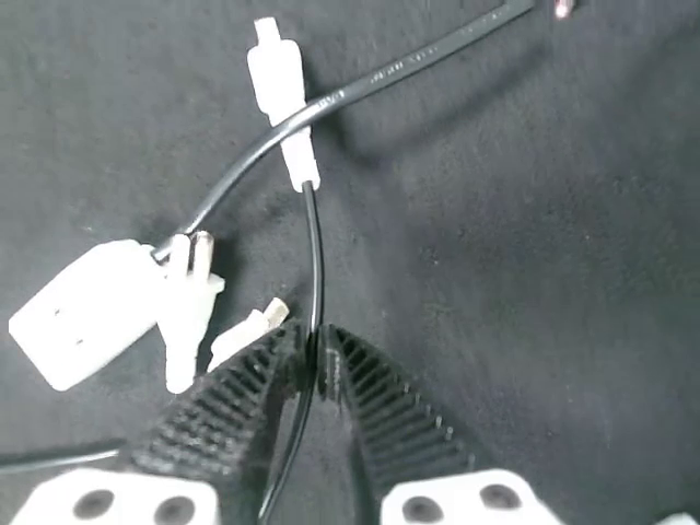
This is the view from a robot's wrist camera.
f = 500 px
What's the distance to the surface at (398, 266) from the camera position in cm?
16cm

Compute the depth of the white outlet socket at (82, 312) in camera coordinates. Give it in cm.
16cm

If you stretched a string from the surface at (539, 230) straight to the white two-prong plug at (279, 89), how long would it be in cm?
9cm

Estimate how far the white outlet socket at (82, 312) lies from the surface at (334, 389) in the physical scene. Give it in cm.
9cm

